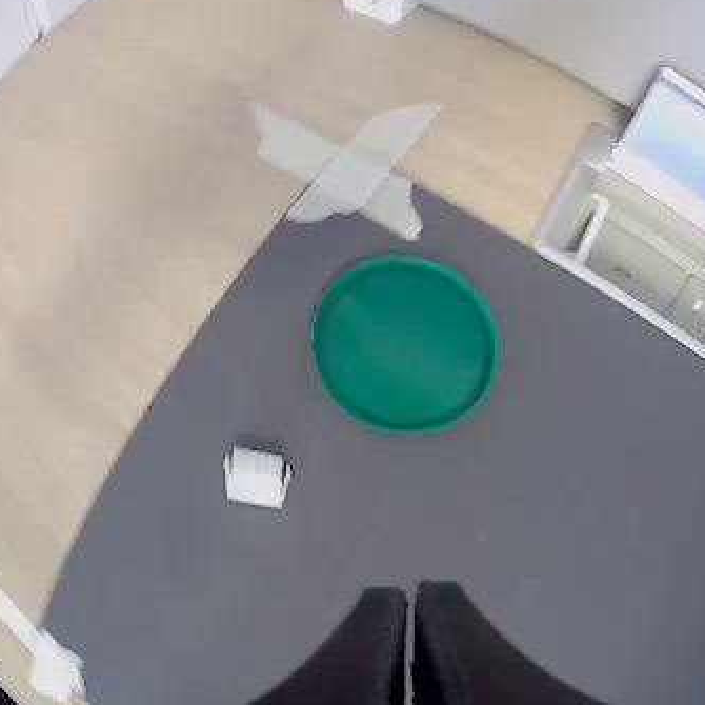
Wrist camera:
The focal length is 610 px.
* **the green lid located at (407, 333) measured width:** 8 centimeters
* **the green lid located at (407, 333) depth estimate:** 28 centimeters
